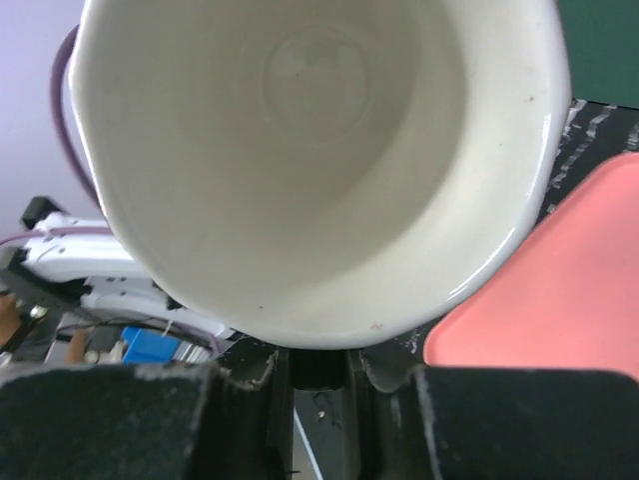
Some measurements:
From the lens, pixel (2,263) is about 0.387 m away.
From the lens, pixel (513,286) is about 0.420 m away.
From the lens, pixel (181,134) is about 0.082 m away.
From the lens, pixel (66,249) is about 0.396 m away.
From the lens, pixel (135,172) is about 0.070 m away.
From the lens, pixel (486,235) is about 0.074 m away.
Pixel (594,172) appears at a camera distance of 0.403 m.
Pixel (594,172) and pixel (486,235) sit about 0.421 m from each other.
